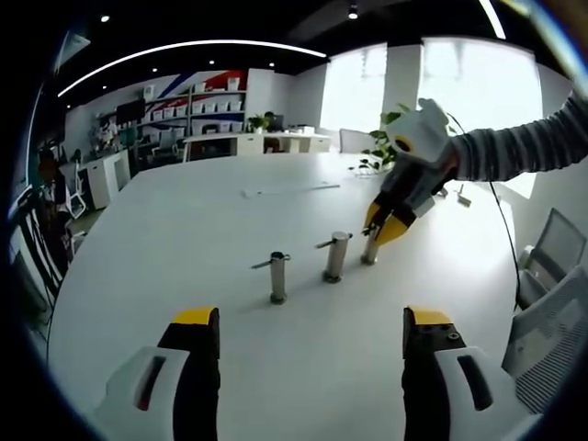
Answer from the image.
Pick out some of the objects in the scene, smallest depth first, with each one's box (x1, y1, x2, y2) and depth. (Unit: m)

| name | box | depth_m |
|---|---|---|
| gray mesh chair | [339, 129, 376, 153] | 1.609 |
| white desk | [184, 132, 332, 162] | 2.481 |
| white cabinet | [236, 133, 264, 155] | 2.523 |
| green potted plant | [248, 115, 269, 133] | 2.846 |
| white storage bin | [175, 105, 187, 117] | 3.312 |
| white storage bin | [192, 102, 203, 114] | 3.481 |
| white storage bin | [174, 128, 186, 140] | 3.489 |
| white storage bin | [227, 77, 240, 91] | 3.632 |
| white storage bin | [204, 103, 216, 113] | 3.635 |
| white storage bin | [217, 102, 229, 112] | 3.794 |
| white storage bin | [230, 101, 243, 112] | 3.945 |
| white storage bin | [231, 122, 243, 133] | 4.168 |

